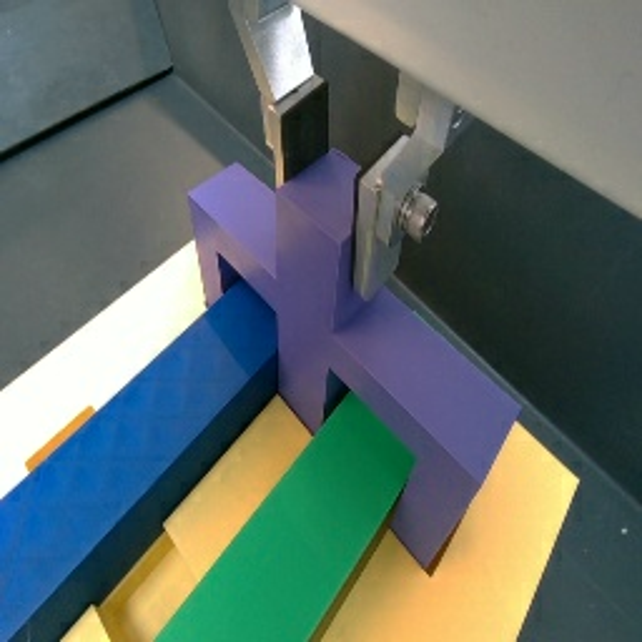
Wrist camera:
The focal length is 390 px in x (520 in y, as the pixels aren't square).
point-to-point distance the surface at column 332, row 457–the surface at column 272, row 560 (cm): 3.7
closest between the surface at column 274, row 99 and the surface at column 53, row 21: surface at column 274, row 99
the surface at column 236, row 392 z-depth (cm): 17.4
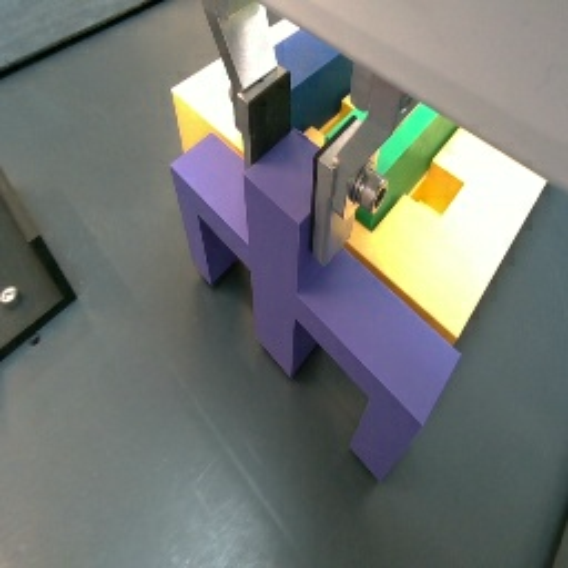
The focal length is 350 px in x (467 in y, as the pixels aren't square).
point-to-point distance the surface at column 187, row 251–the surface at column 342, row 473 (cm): 15.7
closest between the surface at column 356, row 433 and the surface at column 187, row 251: surface at column 356, row 433
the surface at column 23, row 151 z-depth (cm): 31.3
